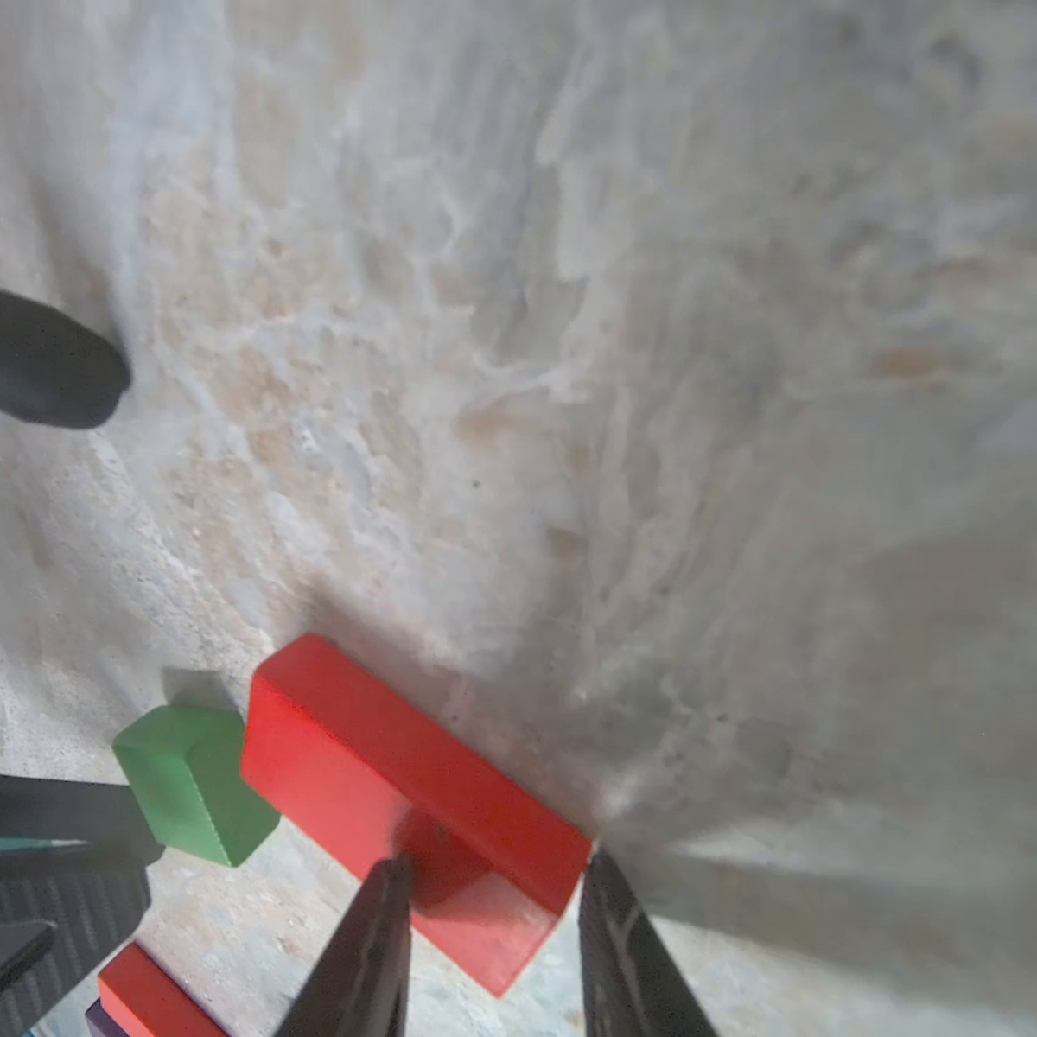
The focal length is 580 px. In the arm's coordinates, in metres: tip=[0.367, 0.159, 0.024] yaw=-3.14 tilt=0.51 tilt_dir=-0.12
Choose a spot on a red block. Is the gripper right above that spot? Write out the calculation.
Red block: at (405, 773)
Going straight down, the gripper lands at: (497, 875)
Gap right in the image ≈ -0.017 m
Gap up in the image ≈ 0.014 m
Image right, in the arm's axes = (cos(yaw), sin(yaw)) = (cos(-3.14), sin(-3.14)) = (-1.000, -0.002)
Image up, in the arm's axes = (-sin(yaw), cos(yaw)) = (0.002, -1.000)
Move = gap right × image right + gap up × image up = -0.017 × (-1.000, -0.002) + 0.014 × (0.002, -1.000) = (0.017, -0.014) m
New position = tip + move = (0.367, 0.159) + (0.017, -0.014) = (0.384, 0.145) m
Distance to move = √(0.017² + (-0.014)²) = 0.022 m
Lined up (within 0.02 m)? 0.022 ≥ 0.02, so no
